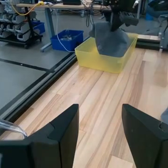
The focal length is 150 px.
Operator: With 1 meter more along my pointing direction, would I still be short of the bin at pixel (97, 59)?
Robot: No
